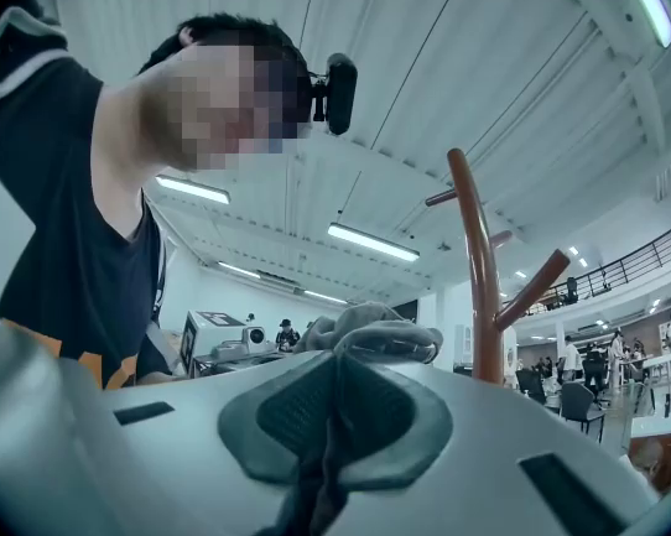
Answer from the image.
**Question:** How far is the surface at (362,149) from me, looking through this camera? Roughly is fine.
**Answer:** 1.5 m

**Question:** At what distance from the camera does the surface at (452,193) appear? Roughly is fine.
**Answer:** 0.3 m

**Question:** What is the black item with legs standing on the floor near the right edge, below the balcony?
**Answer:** It is a chair.

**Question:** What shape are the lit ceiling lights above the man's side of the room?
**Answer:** Long, thin rectangles

**Question:** Pick the farther one: the coat rack @ (479,296) or the surface at (245,289).
**Answer:** the surface at (245,289)

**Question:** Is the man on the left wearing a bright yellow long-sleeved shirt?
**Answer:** No, his top is dark and sleeveless.

**Question:** For the surface at (431,167) and the surface at (402,133), which is farther from the camera?
**Answer:** the surface at (431,167)

